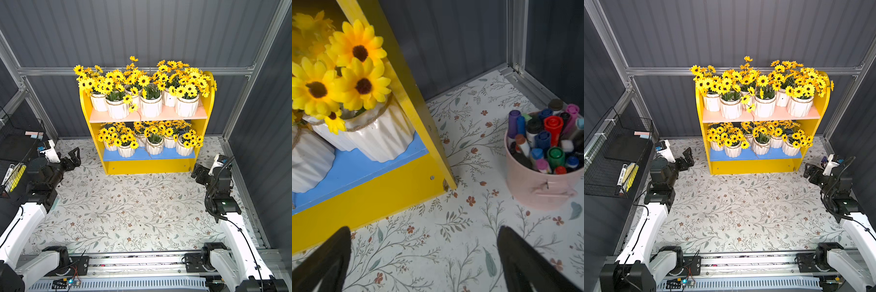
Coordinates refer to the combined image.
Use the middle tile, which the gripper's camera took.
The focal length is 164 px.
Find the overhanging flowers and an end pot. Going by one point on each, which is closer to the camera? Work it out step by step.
Overhanging flowers: at (314, 88), depth ≈ 12.1 cm
End pot: at (378, 136), depth ≈ 20.6 cm
Compare the depths: 12.1 < 20.6
Answer: overhanging flowers
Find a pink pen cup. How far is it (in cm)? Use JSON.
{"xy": [550, 182], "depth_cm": 18.7}
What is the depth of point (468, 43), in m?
0.47
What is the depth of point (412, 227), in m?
0.32
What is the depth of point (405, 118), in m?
0.23
